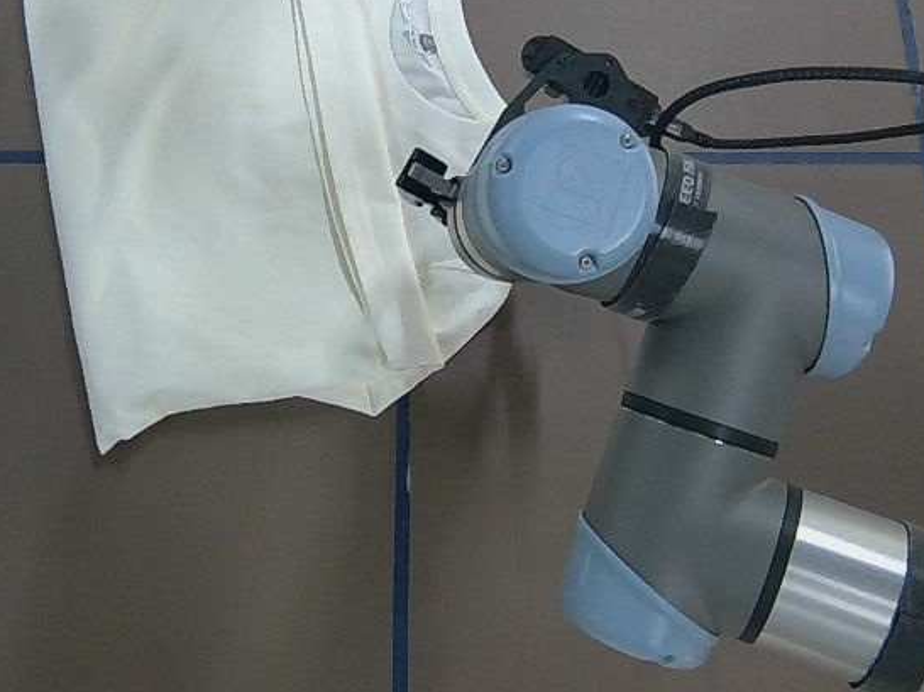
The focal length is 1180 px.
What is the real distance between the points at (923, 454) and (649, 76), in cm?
34.7
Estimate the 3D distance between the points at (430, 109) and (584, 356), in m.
0.224
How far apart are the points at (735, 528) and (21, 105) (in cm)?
64.4
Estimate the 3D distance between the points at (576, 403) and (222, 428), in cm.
24.8
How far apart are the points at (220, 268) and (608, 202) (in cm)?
41.8
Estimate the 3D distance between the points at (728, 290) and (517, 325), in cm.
33.5
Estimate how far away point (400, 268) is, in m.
0.839
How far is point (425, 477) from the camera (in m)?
0.810
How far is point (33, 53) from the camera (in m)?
0.921
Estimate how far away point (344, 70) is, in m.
0.903
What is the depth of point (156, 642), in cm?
77.0
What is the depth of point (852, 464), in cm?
81.9
